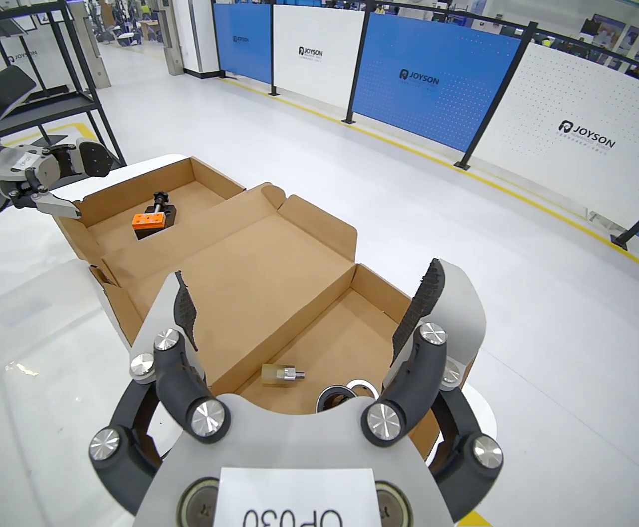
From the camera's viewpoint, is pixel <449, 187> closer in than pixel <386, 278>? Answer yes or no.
No
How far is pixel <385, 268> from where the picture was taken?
~4.7 ft
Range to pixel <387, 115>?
~9.0 ft
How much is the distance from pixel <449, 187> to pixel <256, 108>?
~8.5 ft
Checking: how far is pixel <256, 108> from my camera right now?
~10.3 ft
